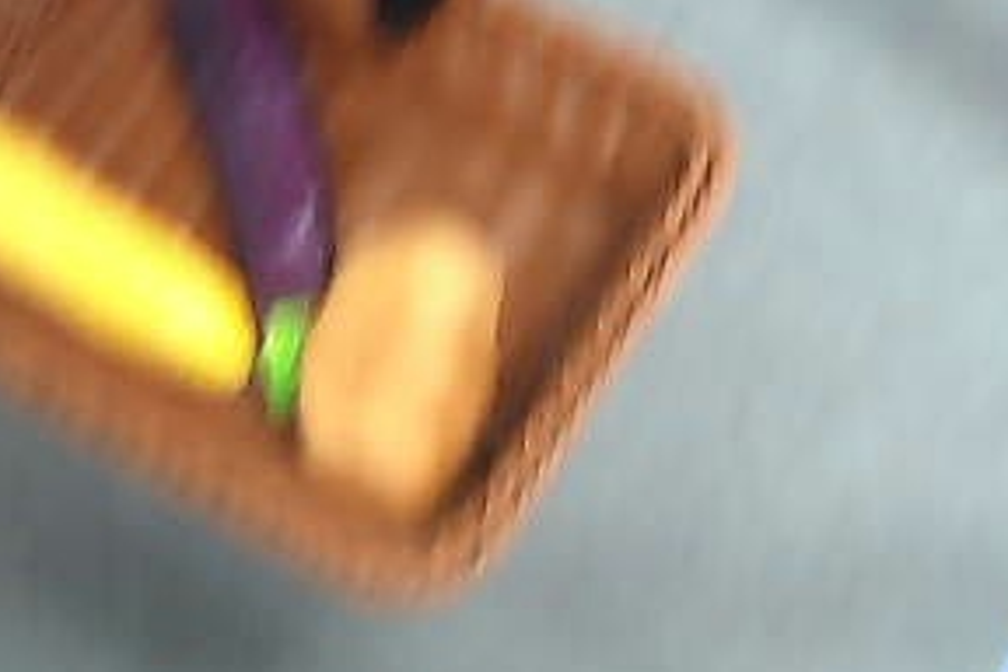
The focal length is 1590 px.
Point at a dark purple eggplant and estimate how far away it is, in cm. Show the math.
Position in the image: (239, 50)
Opposite edges: (220, 185), (325, 158)
Apparent span = √((325 − 220)² + (185 − 158)²) = 108 px
Actual span ≈ 3.8 cm
Distance = focal length × actual span / apparent span = 1590 × 3.8 / 108 = 55.9 cm
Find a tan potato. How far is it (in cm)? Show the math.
Position in the image: (400, 355)
Opposite edges: (316, 319), (494, 392)
Apparent span = √((494 − 316)² + (392 − 319)²) = 192 px
Actual span ≈ 6.4 cm
Distance = focal length × actual span / apparent span = 1590 × 6.4 / 192 = 53.0 cm
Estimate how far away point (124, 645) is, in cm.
51.9
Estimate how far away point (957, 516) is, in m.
0.568
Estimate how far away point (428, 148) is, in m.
0.593
